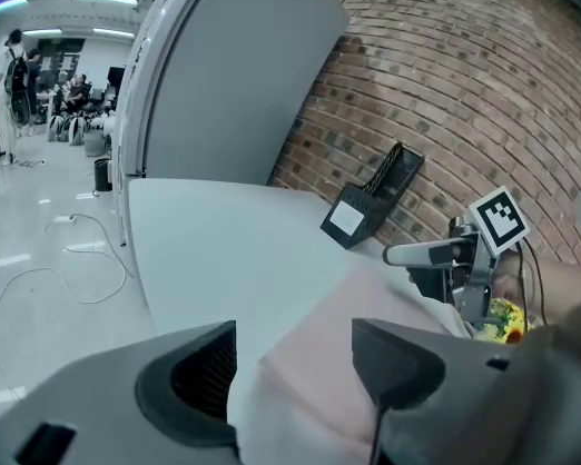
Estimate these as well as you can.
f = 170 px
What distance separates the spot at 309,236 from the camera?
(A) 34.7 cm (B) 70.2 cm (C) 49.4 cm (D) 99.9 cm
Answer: (A)
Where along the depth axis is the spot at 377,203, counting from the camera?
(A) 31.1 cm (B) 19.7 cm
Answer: (A)
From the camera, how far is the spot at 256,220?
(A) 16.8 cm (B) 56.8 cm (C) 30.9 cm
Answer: (C)
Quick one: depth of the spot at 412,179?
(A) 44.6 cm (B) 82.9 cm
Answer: (A)
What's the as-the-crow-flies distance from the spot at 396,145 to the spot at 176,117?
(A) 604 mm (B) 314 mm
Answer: (A)
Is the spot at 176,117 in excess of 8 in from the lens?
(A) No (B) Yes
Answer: (B)
